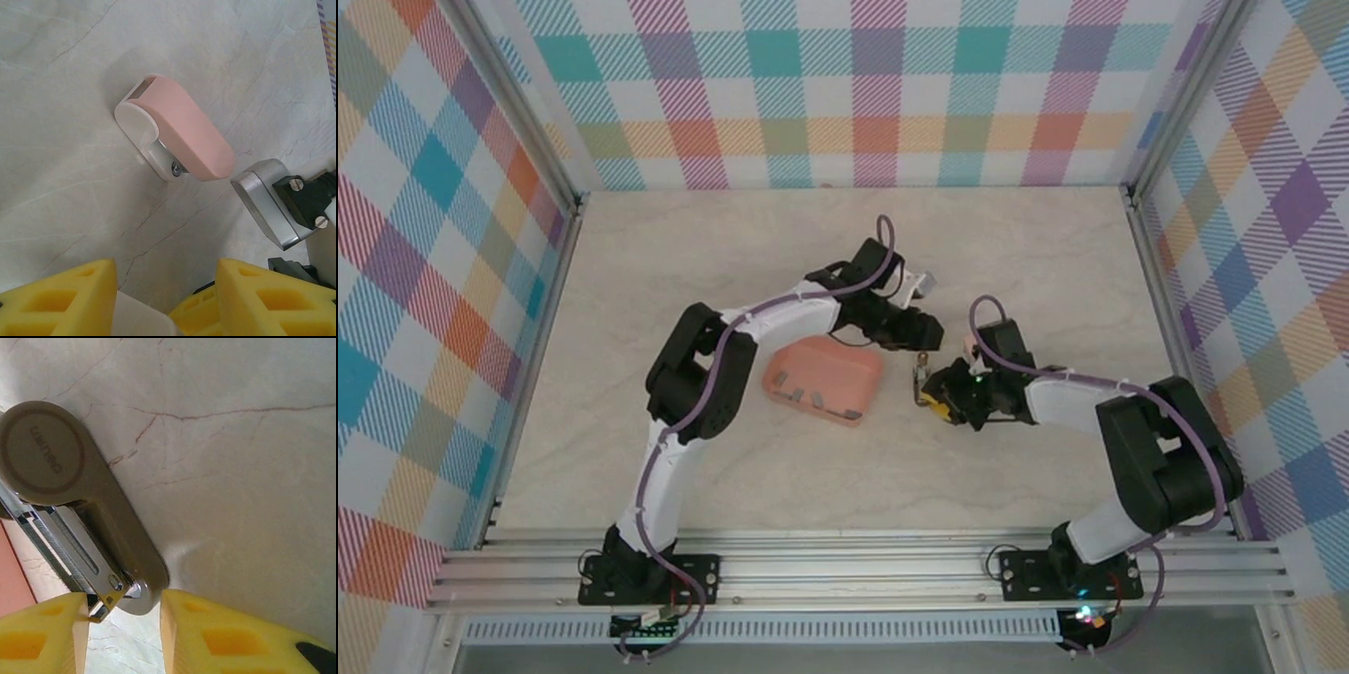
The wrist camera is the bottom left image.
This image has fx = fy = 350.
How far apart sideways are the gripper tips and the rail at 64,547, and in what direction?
Left: 1.5 centimeters.
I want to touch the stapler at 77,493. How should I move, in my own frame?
Left: 1.1 centimeters, up: 3.1 centimeters, forward: 0.6 centimeters.
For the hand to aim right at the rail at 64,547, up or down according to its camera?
Up.
